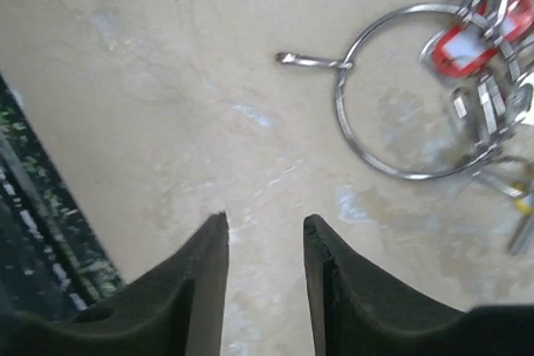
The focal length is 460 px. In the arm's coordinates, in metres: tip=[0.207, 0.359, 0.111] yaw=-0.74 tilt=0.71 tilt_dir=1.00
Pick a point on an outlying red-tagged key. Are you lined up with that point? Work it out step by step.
Outlying red-tagged key: at (463, 53)
Where the gripper would land if lowered vertically: (285, 161)
Offset right in the picture ≈ 0.085 m
Offset up in the picture ≈ 0.055 m
Picture right, in the arm's axes = (cos(yaw), sin(yaw)) = (cos(-0.74), sin(-0.74)) = (0.738, -0.674)
Picture up, in the arm's axes = (-sin(yaw), cos(yaw)) = (0.674, 0.738)
Move = offset right * picture right + offset up * picture up = 0.085 * (0.738, -0.674) + 0.055 * (0.674, 0.738) = (0.100, -0.017) m
Goal = tip + move = (0.207, 0.359) + (0.100, -0.017) = (0.307, 0.342) m
Distance to move = sqrt(0.100^2 + (-0.017)^2) = 0.101 m
Lined up (within 0.02 m)? 0.101 >= 0.02, so no
